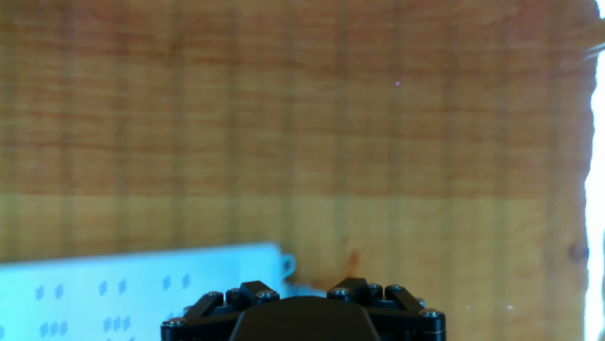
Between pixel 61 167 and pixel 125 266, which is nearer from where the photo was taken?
pixel 125 266

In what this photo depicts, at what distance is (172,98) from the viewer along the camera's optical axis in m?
0.312

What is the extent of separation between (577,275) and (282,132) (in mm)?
249

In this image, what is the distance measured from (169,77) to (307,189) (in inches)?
5.10

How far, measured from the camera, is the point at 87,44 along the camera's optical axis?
0.309 meters

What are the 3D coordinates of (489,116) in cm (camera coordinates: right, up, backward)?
(13.7, 4.5, -32.0)

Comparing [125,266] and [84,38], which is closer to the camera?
[125,266]

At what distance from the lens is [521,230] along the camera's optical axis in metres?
0.323

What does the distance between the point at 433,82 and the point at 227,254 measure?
19.4 cm

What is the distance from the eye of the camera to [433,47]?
1.040 ft

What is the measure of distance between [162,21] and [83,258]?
18.1cm

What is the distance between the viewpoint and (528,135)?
321 mm

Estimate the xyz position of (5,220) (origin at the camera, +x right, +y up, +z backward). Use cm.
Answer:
(-21.8, -3.2, -30.9)

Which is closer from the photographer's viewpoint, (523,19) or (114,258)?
(114,258)

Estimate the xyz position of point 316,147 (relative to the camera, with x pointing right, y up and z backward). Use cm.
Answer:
(0.7, 2.2, -31.6)

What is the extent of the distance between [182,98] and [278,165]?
0.085 metres

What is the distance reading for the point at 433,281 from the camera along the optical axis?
321 mm

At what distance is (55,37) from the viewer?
308 mm

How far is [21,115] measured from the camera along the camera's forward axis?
30.8 centimetres

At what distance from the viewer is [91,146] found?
31.0 cm

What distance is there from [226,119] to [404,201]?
145 mm
